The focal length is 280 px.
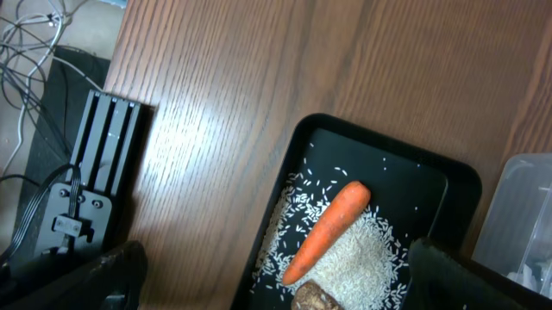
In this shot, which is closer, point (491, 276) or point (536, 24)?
point (491, 276)

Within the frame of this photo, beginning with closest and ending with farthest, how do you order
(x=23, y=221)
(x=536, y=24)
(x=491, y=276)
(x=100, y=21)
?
(x=491, y=276)
(x=23, y=221)
(x=536, y=24)
(x=100, y=21)

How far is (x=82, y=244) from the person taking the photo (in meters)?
0.29

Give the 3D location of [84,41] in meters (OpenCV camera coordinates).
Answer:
(-0.778, -0.457, 1.110)

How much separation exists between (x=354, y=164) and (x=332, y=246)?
9.2 cm

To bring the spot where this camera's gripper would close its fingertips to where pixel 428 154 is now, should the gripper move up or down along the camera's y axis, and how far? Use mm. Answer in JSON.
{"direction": "up", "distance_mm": 35}

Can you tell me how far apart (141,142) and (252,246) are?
17.0 cm

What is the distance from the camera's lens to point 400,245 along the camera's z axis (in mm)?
301

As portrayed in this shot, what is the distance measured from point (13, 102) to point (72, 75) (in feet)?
0.90

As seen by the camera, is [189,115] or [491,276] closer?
[491,276]

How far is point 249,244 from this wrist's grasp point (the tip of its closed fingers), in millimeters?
231

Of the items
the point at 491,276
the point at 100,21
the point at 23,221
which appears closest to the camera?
the point at 491,276

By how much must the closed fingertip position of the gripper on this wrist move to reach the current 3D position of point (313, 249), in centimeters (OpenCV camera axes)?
(3.7, 6.3, 19.4)

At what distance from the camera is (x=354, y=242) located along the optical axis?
0.30m

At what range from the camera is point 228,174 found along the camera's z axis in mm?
313

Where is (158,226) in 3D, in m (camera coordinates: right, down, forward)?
(-0.137, 0.081, 0.318)

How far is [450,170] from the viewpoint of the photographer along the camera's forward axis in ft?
0.94

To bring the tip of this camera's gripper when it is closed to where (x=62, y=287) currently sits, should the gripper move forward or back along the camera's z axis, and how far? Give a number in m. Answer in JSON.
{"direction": "back", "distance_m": 0.033}

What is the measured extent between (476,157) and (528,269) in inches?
4.48

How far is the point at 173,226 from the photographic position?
31.7 centimetres

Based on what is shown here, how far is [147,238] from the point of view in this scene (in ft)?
1.05

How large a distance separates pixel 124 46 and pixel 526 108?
0.44m

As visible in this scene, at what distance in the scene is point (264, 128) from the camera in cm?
31.0

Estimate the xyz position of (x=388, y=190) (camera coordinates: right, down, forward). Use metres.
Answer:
(0.119, 0.038, 0.300)

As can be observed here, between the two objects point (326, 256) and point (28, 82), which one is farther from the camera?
point (28, 82)

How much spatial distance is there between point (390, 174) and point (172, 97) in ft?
0.83

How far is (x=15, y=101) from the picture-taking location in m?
1.13
